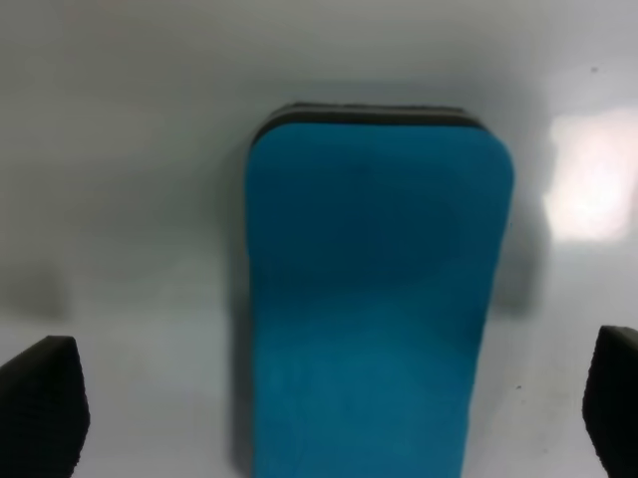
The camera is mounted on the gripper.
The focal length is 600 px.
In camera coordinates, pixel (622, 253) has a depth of 0.149m.
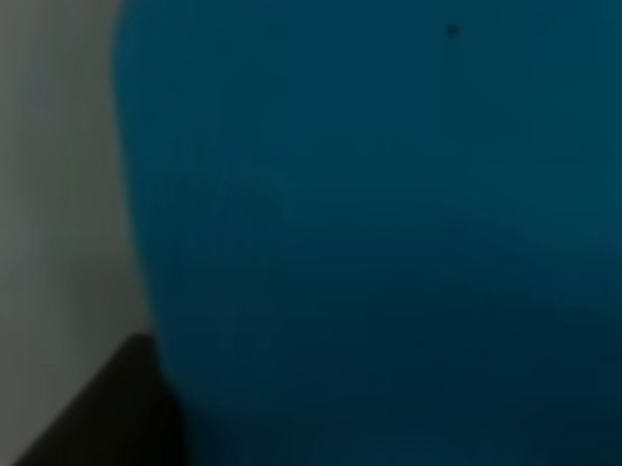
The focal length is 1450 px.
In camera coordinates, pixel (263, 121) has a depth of 0.111m.
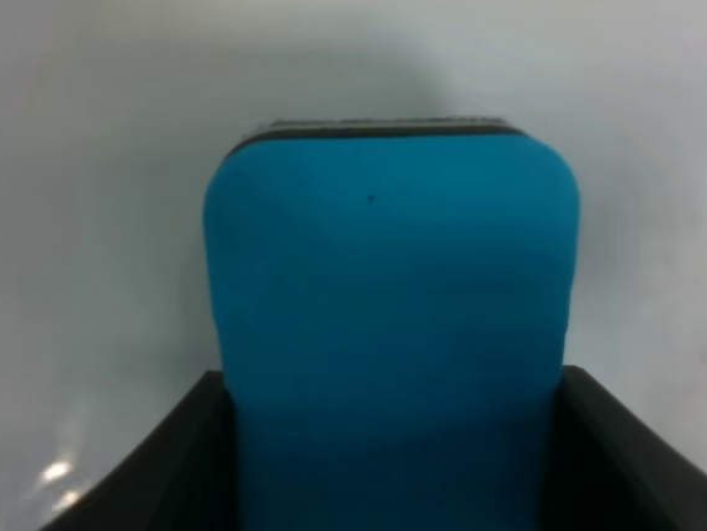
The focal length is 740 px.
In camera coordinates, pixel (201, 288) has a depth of 0.166m.
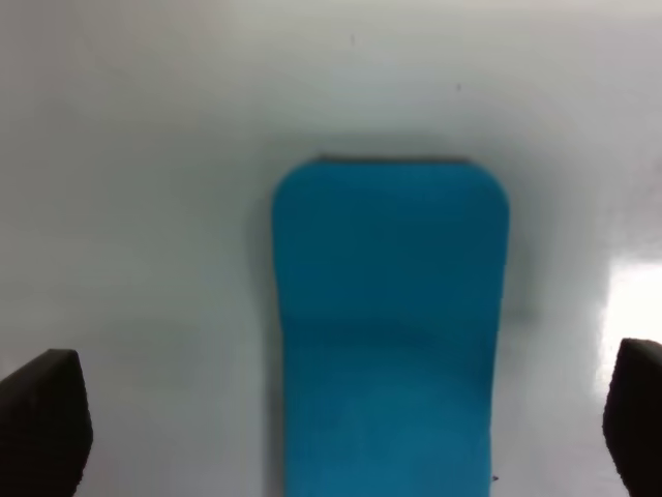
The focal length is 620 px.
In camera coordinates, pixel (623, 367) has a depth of 0.116m.
